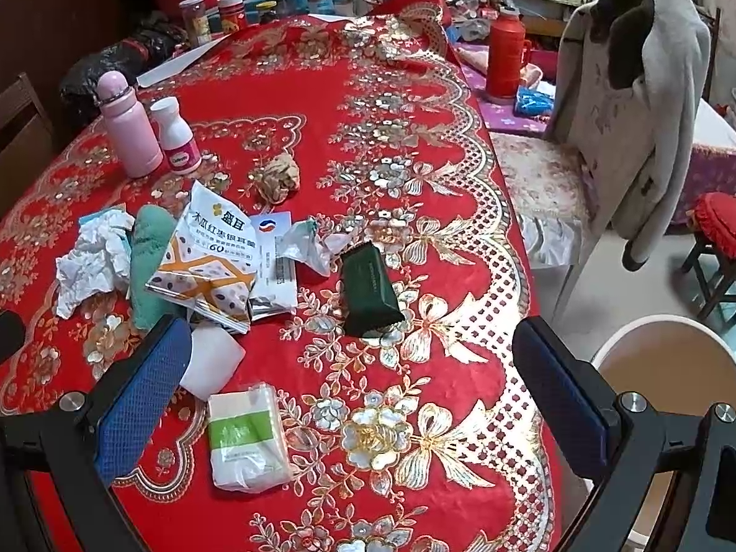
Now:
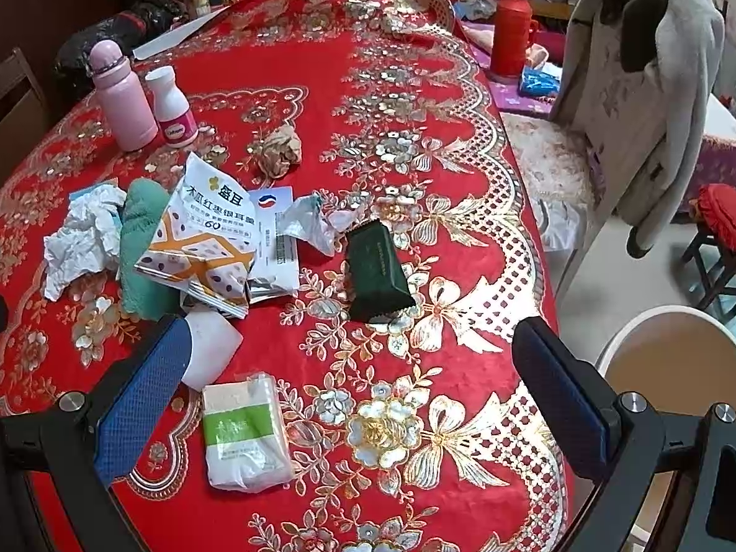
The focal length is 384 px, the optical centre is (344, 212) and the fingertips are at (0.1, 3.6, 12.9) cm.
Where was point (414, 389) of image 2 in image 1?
[404, 397]
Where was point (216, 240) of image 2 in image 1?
[219, 262]
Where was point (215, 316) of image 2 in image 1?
[219, 331]
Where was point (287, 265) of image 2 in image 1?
[285, 285]
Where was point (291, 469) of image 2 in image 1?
[289, 471]
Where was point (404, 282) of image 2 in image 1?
[395, 300]
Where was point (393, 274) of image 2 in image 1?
[384, 292]
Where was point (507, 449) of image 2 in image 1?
[492, 452]
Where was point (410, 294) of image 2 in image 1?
[400, 310]
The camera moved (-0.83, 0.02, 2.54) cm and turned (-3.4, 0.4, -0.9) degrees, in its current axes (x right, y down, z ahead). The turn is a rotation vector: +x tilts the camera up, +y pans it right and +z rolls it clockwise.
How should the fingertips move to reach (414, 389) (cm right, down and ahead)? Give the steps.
Same point in image 1: (404, 397)
Lens distortion: too large to triangulate
Depth by eye ≈ 24.9 cm
Right of the camera ≈ 5.0 cm
Down from the camera ≈ 12.6 cm
Offset = (right, down, depth) - fingertips = (5.0, 12.6, 24.9) - (0.1, 3.6, 12.9) = (4.9, 9.0, 12.0) cm
Would the fingertips close on that exact spot? no
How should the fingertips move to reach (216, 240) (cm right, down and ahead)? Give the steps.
Same point in image 1: (219, 262)
Lens distortion: small
Without the rotation = (219, 262) rotated by (3.4, -0.4, 0.9) degrees = (216, 237)
Disparity in y = 237 - 240 = -3 px, too small to triangulate
Depth by eye ≈ 28.8 cm
Right of the camera ≈ -10.0 cm
Down from the camera ≈ 2.2 cm
Offset = (right, down, depth) - fingertips = (-10.0, 2.2, 28.8) - (0.1, 3.6, 12.9) = (-10.1, -1.4, 15.9) cm
Would the fingertips close on that exact spot? no
